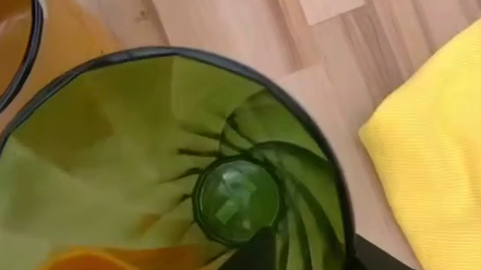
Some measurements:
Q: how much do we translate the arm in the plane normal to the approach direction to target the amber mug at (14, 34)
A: 0.181 meters to the left; 0.064 meters up
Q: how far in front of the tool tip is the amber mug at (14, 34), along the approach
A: 0.152 meters
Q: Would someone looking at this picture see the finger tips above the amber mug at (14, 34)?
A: no
